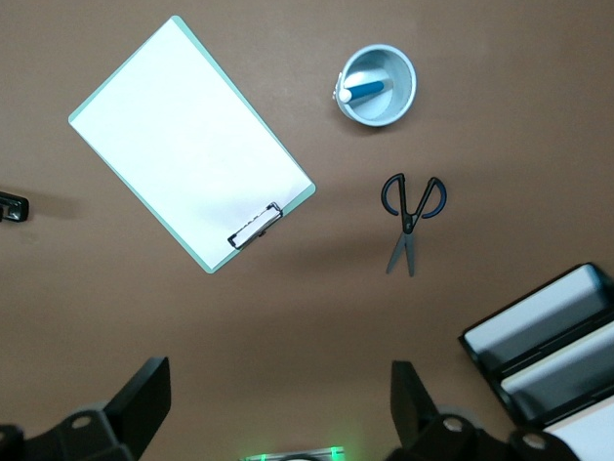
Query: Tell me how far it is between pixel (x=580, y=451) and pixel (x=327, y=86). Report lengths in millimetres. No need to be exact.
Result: Approximately 545mm.
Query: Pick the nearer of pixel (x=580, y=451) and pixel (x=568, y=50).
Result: Pixel (x=580, y=451).
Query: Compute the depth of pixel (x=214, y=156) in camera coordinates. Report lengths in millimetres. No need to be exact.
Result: Approximately 558mm.
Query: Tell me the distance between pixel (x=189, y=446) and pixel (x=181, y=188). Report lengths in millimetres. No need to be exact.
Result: Approximately 481mm.
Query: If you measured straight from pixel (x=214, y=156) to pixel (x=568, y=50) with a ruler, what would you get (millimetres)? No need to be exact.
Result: Approximately 518mm.
